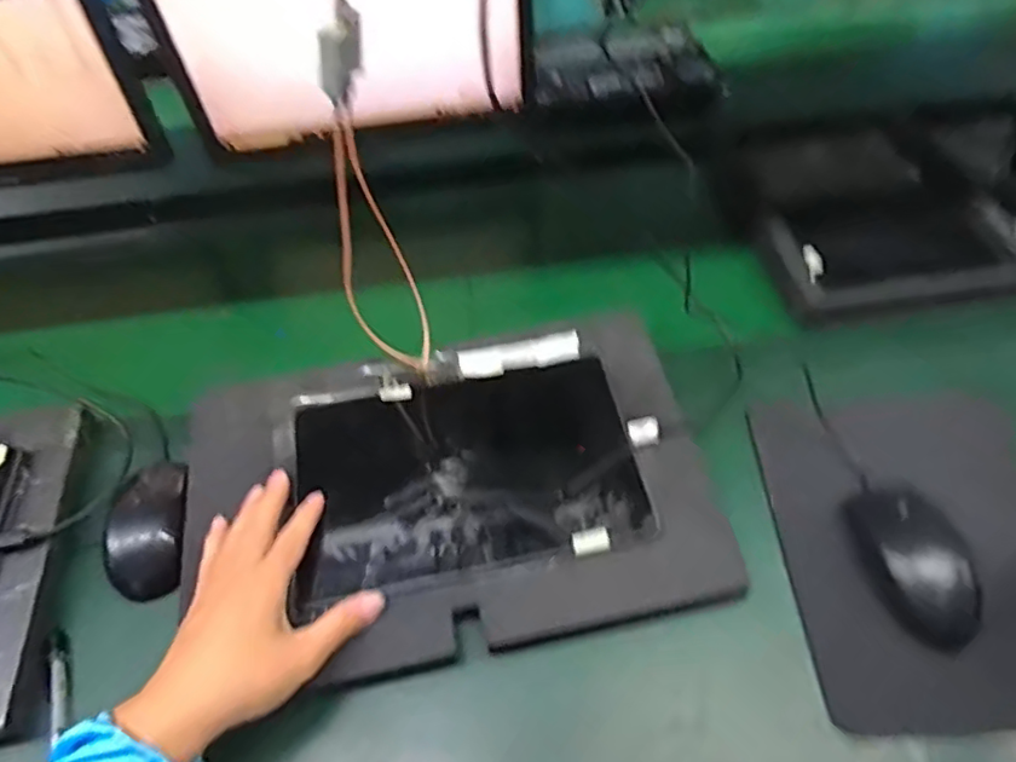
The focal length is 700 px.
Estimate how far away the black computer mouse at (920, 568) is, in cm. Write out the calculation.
Opposite edges: (867, 487), (963, 646)
Actual size: about 13.0 cm
Size in pixels = sqrt((963 - 867)^2 + (646 - 487)^2) = 186 px
Depth = focal length * actual size / size in pixels = 700 * 13.0 / 186 = 48.9 cm
